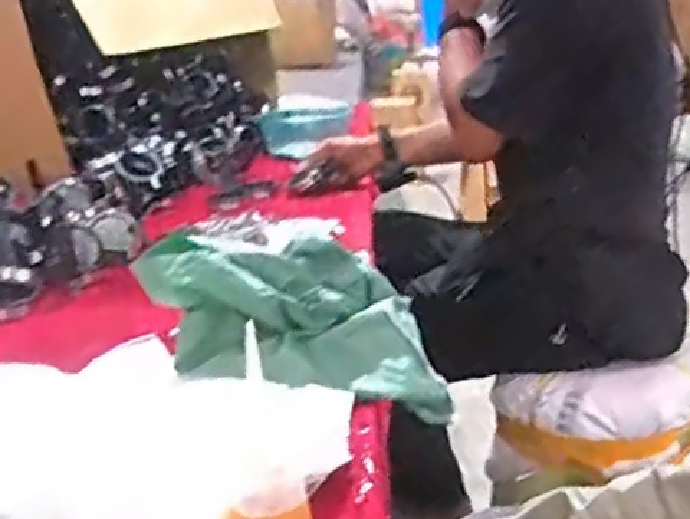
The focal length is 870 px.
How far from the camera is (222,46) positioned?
2.315 meters

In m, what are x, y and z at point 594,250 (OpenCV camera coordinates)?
(0.422, -0.015, 1.450)

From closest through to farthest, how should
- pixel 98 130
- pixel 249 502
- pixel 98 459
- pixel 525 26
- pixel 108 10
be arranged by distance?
pixel 249 502
pixel 98 459
pixel 525 26
pixel 98 130
pixel 108 10

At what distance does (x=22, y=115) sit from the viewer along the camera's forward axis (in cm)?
167.3

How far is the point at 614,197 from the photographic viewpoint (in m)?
1.437

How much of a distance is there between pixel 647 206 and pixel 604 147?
126 millimetres

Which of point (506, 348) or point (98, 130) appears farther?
point (98, 130)

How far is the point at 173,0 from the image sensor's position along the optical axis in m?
2.243

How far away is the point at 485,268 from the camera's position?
145.9cm

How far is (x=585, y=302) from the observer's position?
57.57 inches

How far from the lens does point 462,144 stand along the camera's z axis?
1329 millimetres

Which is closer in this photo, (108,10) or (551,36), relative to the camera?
(551,36)

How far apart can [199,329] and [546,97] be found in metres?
0.846

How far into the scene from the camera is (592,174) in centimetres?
142.6

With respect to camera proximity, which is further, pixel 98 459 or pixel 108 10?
pixel 108 10

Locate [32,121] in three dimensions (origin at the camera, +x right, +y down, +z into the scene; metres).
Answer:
(-0.566, -0.249, 1.679)

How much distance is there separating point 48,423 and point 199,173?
3.506ft

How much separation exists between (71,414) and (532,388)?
798 millimetres

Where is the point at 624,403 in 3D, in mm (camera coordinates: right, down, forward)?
(425, 218, 1285)

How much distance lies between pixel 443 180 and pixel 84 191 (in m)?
0.628

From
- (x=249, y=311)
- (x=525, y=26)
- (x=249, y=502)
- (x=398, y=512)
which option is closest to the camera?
(x=249, y=502)

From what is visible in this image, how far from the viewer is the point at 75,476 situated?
0.608m

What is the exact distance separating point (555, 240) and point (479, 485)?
2.463 ft
